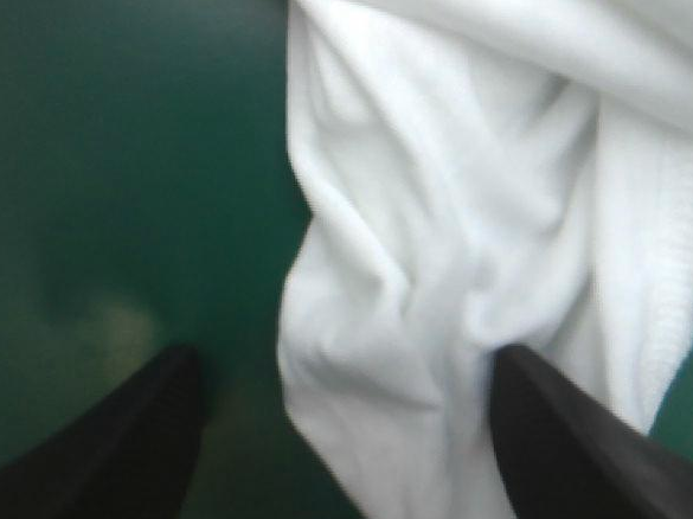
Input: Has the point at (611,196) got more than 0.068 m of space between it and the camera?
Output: Yes
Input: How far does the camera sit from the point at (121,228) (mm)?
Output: Roughly 110 mm.
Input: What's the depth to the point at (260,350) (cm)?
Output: Estimated at 11.9 cm.
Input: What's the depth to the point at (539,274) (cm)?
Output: Its depth is about 11.0 cm.
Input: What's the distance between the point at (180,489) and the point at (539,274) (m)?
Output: The distance is about 0.077 m.
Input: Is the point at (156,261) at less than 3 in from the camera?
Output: No
